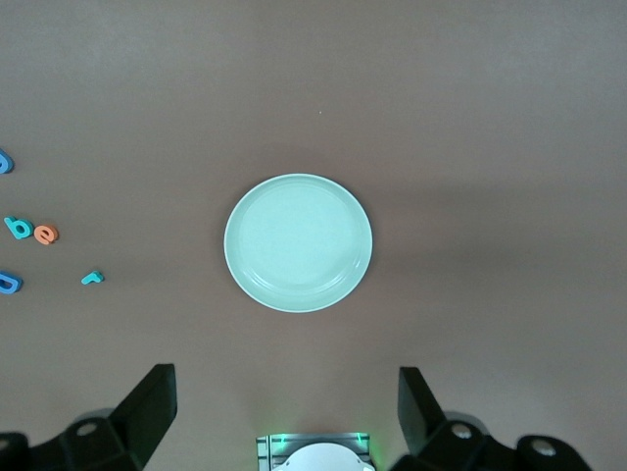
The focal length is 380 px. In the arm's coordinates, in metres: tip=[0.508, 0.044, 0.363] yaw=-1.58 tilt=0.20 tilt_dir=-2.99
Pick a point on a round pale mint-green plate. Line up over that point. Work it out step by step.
Round pale mint-green plate: at (299, 235)
Spot straight below the gripper: (295, 198)
Gap right in the image ≈ 0.003 m
Gap up in the image ≈ -0.051 m
Image right, in the arm's axes = (cos(yaw), sin(yaw)) = (cos(-1.58), sin(-1.58)) = (-0.009, -1.000)
Image up, in the arm's axes = (-sin(yaw), cos(yaw)) = (1.000, -0.009)
Move = gap right · image right + gap up · image up = 0.003 · (-0.009, -1.000) + (-0.051) · (1.000, -0.009) = (-0.051, -0.003) m
Goal = tip + move = (0.508, 0.044) + (-0.051, -0.003) = (0.457, 0.041) m
Distance to move = √((-0.051)² + (-0.003)²) = 0.051 m
Lined up before the move (within 0.02 m)? 0.051 ≥ 0.02, so no
